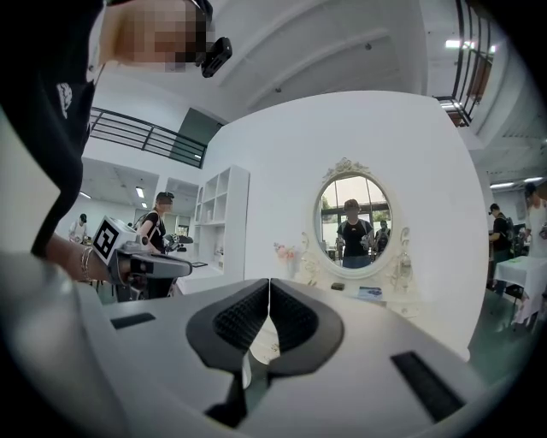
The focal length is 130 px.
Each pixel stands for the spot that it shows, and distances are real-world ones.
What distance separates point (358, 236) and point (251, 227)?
98.6 centimetres

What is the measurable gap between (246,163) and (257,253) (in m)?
1.131

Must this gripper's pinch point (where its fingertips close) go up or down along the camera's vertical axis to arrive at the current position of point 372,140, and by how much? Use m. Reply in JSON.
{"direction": "up", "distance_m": 0.556}

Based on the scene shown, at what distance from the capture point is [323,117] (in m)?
0.927

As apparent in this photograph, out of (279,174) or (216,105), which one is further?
(216,105)

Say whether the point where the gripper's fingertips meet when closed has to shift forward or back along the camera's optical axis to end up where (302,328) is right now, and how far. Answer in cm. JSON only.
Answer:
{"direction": "back", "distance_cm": 4.5}

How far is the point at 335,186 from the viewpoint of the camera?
803mm

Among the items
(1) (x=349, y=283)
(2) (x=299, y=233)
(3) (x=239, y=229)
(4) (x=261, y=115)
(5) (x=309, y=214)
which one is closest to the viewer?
(1) (x=349, y=283)

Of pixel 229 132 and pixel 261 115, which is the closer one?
pixel 261 115

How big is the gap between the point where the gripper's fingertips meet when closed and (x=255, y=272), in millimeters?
1233

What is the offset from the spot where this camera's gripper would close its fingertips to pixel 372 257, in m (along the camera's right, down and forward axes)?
(0.566, 0.172, 0.499)

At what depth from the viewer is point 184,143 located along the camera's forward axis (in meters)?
2.872

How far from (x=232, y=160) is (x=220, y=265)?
1539 mm

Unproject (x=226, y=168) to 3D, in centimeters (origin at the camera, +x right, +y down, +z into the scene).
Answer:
(-52.4, -55.2, 139.0)

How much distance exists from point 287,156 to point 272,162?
0.192 meters

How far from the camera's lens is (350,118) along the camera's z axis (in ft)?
2.505

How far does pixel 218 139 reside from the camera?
8.707ft

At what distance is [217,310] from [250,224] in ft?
4.324

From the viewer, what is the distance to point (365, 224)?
0.664 meters

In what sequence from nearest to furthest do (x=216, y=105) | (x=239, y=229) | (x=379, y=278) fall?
(x=379, y=278)
(x=239, y=229)
(x=216, y=105)

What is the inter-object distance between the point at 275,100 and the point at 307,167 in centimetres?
387.5

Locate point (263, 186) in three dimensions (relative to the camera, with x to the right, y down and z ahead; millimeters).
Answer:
(-92, -319, 1307)

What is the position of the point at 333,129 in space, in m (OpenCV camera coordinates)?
(0.482, -0.691, 0.853)

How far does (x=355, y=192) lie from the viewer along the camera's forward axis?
720 mm

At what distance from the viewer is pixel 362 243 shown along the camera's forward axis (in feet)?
2.150

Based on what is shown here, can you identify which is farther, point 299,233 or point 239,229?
point 239,229

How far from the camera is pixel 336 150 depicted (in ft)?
2.712
